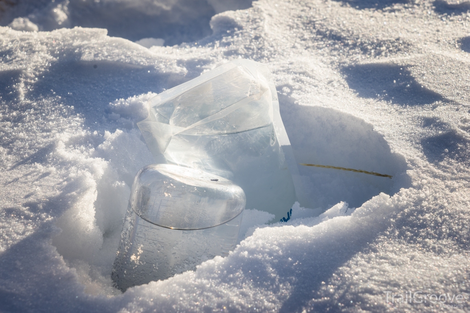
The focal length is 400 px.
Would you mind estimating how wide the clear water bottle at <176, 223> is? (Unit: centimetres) 8.3
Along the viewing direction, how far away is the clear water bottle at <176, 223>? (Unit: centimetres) 30.2
